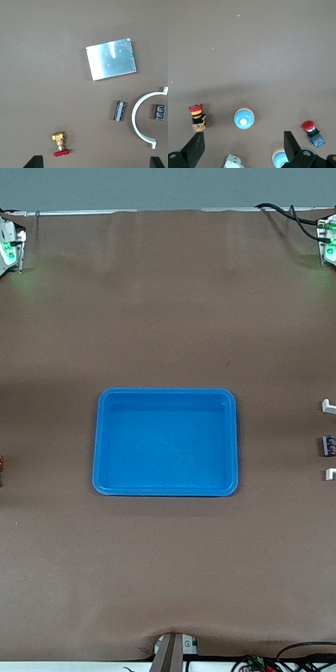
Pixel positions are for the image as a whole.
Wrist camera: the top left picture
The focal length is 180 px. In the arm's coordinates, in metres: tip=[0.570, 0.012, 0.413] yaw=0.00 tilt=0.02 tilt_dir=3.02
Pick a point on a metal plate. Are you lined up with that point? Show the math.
Metal plate: at (111, 59)
Spot straight below the gripper: (106, 106)
Error right in the image: about 0.016 m
Error up in the image: about 0.143 m
Image right, in the arm's axes = (cos(yaw), sin(yaw)) = (cos(0.00), sin(0.00)) = (1.000, 0.000)
Image up, in the arm's axes = (-sin(yaw), cos(yaw)) = (0.000, 1.000)
Move = error right * image right + error up * image up = 0.016 * (1.000, 0.000) + 0.143 * (0.000, 1.000) = (0.016, 0.143) m
New position = tip + move = (0.570, 0.012) + (0.016, 0.143) = (0.586, 0.155) m
Distance to move = sqrt(0.016^2 + 0.143^2) = 0.144 m
Lined up (within 0.02 m)? 0.144 >= 0.02, so no
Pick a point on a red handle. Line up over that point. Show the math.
Red handle: at (62, 153)
Spot straight below the gripper: (106, 106)
Error right in the image: about -0.145 m
Error up in the image: about -0.147 m
Image right, in the arm's axes = (cos(yaw), sin(yaw)) = (cos(0.00), sin(0.00)) = (1.000, 0.000)
Image up, in the arm's axes = (-sin(yaw), cos(yaw)) = (0.000, 1.000)
Move = error right * image right + error up * image up = -0.145 * (1.000, 0.000) + (-0.147) * (0.000, 1.000) = (-0.145, -0.147) m
New position = tip + move = (0.570, 0.012) + (-0.145, -0.147) = (0.425, -0.135) m
Distance to move = sqrt((-0.145)^2 + (-0.147)^2) = 0.206 m
Lined up already (within 0.02 m)? 0.206 >= 0.02, so no
